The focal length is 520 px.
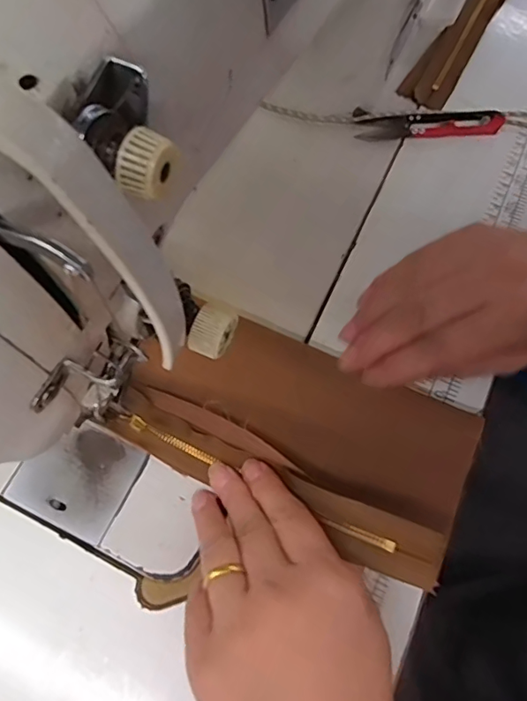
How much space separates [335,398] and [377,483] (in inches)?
2.10

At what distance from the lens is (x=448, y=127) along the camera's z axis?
37.8 centimetres

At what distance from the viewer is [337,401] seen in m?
0.309

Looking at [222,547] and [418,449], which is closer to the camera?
[222,547]

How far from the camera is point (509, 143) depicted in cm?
37.9

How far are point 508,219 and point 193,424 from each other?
0.842 ft

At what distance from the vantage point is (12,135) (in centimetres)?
11.0

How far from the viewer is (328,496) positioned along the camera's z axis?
0.829 ft

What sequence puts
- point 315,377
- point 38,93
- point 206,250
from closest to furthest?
point 38,93
point 315,377
point 206,250

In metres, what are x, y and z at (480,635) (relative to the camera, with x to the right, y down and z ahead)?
(0.168, 0.221, 0.410)

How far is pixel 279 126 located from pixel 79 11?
11.37 inches

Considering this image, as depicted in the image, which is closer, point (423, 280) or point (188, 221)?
point (423, 280)

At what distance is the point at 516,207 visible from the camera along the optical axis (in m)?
0.364

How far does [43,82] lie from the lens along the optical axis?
11.0cm

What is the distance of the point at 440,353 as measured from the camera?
252 mm

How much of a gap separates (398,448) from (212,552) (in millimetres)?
120

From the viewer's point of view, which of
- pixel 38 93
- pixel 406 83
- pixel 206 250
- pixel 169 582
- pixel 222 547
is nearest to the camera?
pixel 38 93

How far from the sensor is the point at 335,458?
300 millimetres

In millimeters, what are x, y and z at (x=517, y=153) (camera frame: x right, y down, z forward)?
(184, -143, 374)

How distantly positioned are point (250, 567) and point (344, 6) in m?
0.318

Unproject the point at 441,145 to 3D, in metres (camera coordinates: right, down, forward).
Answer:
(0.130, -0.151, 0.377)

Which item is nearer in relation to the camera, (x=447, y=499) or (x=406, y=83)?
(x=447, y=499)

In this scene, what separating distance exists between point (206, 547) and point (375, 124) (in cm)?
31.2
